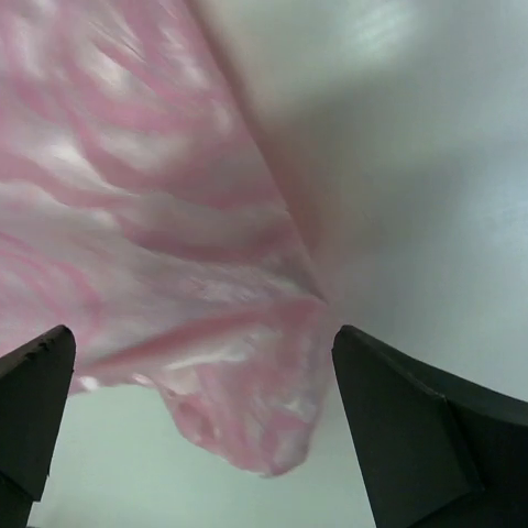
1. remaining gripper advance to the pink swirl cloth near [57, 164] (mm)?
78
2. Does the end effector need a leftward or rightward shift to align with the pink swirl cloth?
left
